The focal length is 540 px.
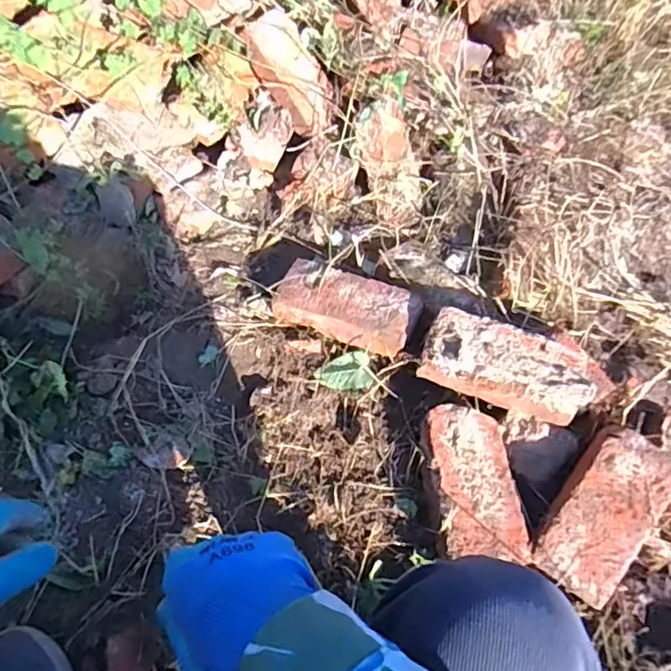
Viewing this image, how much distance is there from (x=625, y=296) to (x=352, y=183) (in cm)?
58.5

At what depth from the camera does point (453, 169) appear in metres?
1.122

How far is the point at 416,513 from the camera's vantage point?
81.5 centimetres

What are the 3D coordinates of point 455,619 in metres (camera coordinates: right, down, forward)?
(0.068, 0.161, 0.307)

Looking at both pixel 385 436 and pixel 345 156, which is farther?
pixel 345 156

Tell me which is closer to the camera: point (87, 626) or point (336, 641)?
point (336, 641)

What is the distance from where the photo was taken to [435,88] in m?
1.106

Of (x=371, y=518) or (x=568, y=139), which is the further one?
(x=568, y=139)

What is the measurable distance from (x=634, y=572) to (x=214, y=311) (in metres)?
0.772

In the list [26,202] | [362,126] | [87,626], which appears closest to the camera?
[87,626]

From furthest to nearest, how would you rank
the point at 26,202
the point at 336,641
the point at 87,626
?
1. the point at 26,202
2. the point at 87,626
3. the point at 336,641

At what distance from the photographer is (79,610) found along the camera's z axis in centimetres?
70.7

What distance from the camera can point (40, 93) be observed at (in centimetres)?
91.7

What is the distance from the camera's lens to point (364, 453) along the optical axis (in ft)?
2.808

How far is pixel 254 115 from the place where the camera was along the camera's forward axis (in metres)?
1.081

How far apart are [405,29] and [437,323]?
0.771 metres

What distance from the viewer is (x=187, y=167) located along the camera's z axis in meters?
1.093

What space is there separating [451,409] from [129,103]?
79.0cm

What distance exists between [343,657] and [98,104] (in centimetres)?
99.9

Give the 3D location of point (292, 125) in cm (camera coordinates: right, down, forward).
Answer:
(-8.9, -43.3, 111.1)

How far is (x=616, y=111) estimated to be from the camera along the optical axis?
49.96 inches

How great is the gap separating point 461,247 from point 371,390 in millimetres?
377

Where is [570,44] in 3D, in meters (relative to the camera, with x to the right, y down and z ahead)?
(0.556, -0.690, 1.277)
